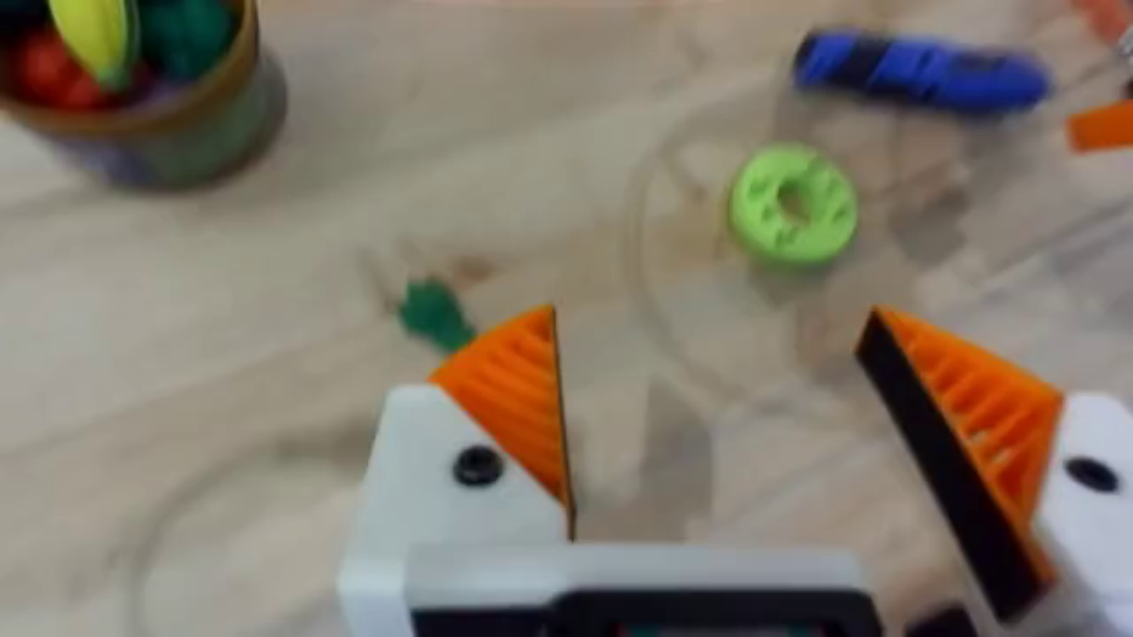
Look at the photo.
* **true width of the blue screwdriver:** 2.2 inches.
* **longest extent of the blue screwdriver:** 8.1 inches.
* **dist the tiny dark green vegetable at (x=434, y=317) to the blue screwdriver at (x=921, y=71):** 15.9 inches.
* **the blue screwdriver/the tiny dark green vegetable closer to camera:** The tiny dark green vegetable.
